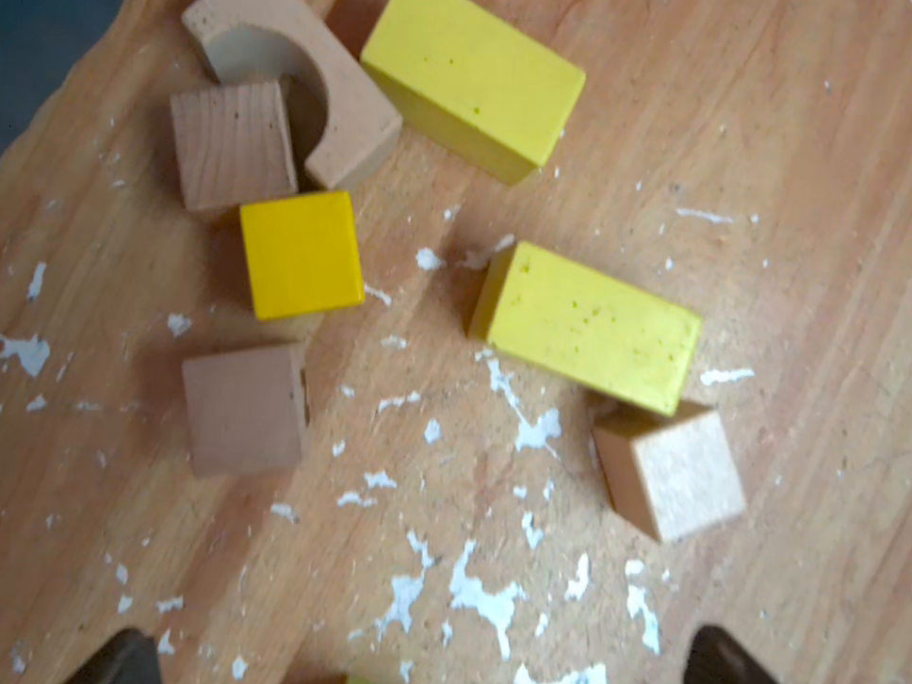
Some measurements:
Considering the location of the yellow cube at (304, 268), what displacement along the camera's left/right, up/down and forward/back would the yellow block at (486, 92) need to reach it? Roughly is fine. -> Left 5cm, down 5cm, back 1cm
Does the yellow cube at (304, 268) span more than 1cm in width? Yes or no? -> Yes
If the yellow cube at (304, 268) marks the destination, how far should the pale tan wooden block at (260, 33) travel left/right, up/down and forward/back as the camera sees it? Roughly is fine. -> Right 1cm, down 6cm, back 0cm
